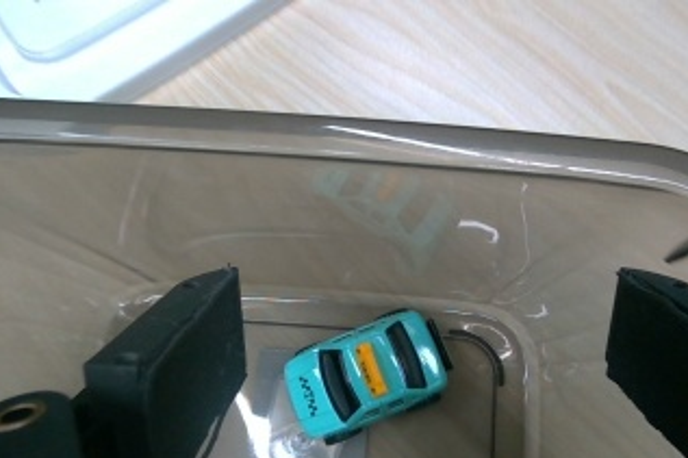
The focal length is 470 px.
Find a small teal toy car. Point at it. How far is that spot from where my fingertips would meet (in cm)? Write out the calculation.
Where the fingertips would meet: at (422, 287), depth ≈ 11.2 cm
Small teal toy car: at (367, 374), depth ≈ 18.0 cm
Ahead = object depth - fingertip depth = 18.0 - 11.2 = 6.8 cm
Right of the fingertips ≈ -1.6 cm
Down from the fingertips ≈ 3.7 cm
Straight-line distance = sqrt(ahead^2 + right^2 + down^2) = sqrt(6.8^2 + (-1.6)^2 + 3.7^2) = 7.9 cm
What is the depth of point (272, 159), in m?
0.10
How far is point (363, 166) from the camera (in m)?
0.10
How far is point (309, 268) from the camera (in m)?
0.21
